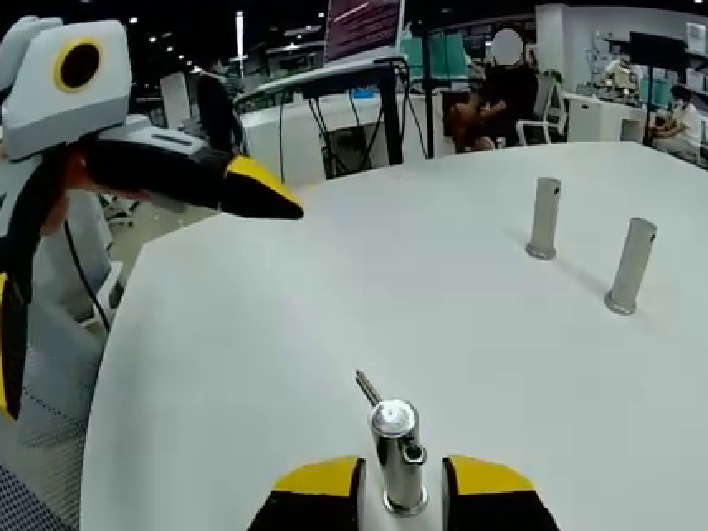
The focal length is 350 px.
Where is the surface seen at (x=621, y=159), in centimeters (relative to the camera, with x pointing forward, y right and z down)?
(54.1, 53.2, -23.6)

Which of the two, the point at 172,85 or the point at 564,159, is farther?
the point at 172,85

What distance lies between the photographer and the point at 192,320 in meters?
0.254

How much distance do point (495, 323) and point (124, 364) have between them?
267 millimetres

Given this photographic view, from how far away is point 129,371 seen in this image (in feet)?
0.696

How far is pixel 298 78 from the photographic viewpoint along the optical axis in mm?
468

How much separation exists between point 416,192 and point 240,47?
18.126ft

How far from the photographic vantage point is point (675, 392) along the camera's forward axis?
123 millimetres

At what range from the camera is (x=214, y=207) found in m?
0.173

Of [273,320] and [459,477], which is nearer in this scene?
[459,477]

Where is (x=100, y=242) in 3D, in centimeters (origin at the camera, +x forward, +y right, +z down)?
(83.5, -74.7, -9.0)

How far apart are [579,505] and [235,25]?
19.662ft

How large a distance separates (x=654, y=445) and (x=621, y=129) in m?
3.718

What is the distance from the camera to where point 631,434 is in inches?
4.50

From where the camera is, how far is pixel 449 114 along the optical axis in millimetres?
2018

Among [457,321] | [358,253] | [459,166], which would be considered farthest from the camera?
[459,166]

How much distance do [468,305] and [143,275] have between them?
0.339 meters

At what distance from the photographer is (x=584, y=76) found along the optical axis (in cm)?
403.9

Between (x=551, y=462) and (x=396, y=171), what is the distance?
17.90 inches

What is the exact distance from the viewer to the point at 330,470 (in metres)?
0.091

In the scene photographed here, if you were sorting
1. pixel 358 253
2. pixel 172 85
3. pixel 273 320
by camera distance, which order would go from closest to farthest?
pixel 273 320, pixel 358 253, pixel 172 85

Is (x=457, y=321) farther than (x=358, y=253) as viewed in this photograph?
No

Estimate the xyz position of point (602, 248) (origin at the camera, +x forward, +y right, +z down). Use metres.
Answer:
(0.259, 0.222, -0.021)
